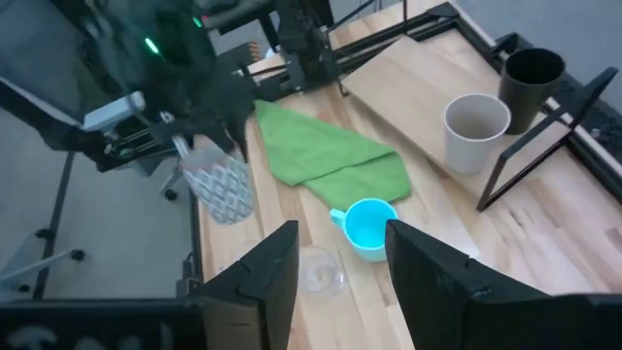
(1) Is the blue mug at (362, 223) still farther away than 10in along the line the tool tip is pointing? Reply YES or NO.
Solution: YES
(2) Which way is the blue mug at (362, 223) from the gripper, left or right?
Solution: right
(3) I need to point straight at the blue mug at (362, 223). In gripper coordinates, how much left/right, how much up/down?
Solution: right 2.9in; down 8.3in
